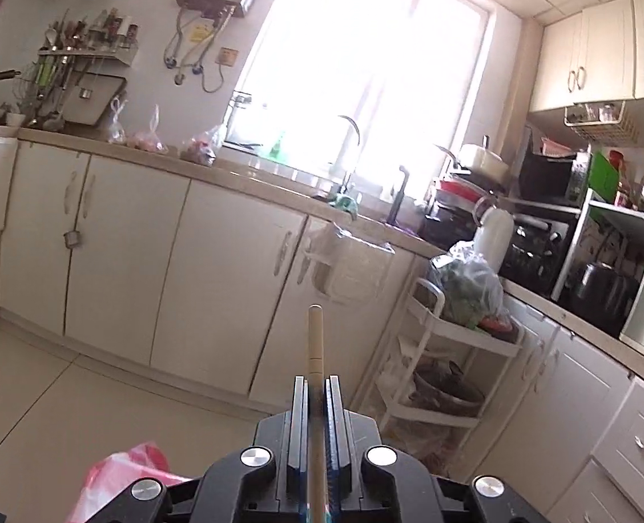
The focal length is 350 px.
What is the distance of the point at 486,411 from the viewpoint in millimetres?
1016

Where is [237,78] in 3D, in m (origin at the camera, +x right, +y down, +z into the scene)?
(-0.375, -0.852, 1.431)

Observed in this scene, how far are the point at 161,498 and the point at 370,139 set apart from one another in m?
1.726

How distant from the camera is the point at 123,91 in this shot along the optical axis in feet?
4.385

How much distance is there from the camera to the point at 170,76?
1376 mm

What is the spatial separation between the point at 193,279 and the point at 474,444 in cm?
109.0

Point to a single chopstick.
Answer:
(316,350)

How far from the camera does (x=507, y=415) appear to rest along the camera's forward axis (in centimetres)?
92.1

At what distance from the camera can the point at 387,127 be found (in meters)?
1.632

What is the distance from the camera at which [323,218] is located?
1.066 m

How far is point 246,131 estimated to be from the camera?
1.546 meters

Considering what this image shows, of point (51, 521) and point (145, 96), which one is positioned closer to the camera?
point (51, 521)

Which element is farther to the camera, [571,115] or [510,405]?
[571,115]

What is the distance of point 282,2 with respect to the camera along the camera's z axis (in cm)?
142.1

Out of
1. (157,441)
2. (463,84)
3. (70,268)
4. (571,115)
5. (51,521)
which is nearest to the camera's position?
(51,521)

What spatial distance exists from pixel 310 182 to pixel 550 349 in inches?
47.89

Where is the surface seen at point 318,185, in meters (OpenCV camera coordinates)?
(-0.016, -0.357, 1.618)

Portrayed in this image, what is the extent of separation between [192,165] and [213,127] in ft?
1.835
